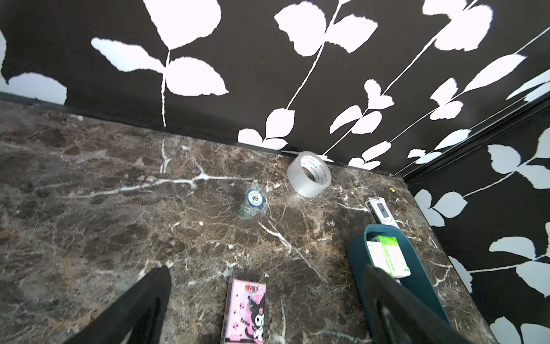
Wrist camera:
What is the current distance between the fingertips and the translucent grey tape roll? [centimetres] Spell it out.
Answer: Thirty-six centimetres.
